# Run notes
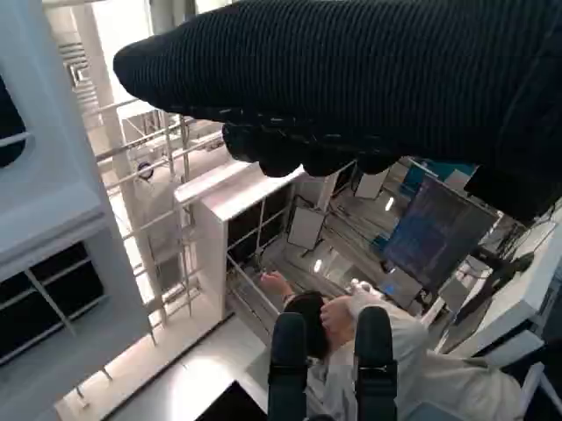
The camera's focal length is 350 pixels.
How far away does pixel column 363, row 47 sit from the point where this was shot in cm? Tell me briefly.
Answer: About 6.1 cm.
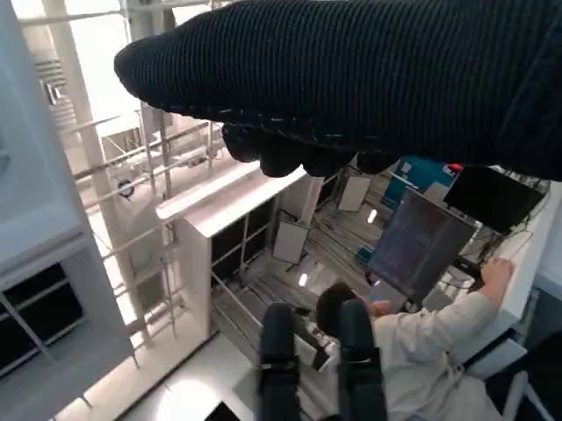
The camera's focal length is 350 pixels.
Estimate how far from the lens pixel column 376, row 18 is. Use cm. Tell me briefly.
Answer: About 6.5 cm from the camera.
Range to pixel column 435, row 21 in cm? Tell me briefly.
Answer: It's about 6.1 cm away.
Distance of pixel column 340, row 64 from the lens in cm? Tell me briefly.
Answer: Roughly 6.8 cm from the viewpoint.
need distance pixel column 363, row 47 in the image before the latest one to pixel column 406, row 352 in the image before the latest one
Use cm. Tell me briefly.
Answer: approx 94.0 cm
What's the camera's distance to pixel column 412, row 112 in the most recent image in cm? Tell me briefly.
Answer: Looks like 6.6 cm.
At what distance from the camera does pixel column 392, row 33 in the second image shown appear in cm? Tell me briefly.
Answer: I'd estimate 6.4 cm.
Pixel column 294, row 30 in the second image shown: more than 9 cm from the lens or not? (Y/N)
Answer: N
